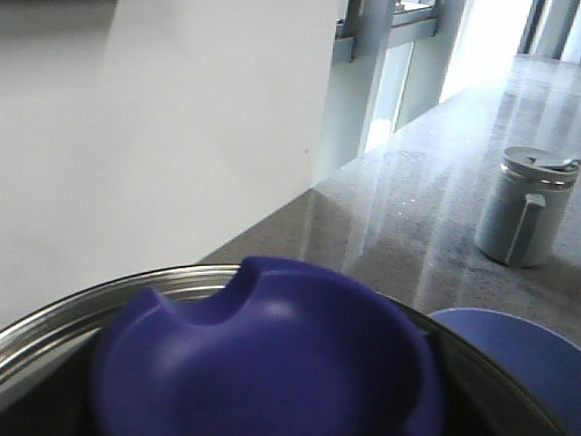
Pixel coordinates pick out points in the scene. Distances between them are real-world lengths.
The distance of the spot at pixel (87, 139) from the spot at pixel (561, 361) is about 39.8 centimeters.
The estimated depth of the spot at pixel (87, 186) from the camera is 41.8 centimeters.
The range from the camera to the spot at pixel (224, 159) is 57.8 centimeters.
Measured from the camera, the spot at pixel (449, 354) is 10.5 centimeters away.
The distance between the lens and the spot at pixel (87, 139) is 40.2 centimeters.
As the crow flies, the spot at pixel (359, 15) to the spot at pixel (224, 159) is 111.1 centimeters.
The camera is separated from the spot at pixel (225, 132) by 56.3 centimeters.
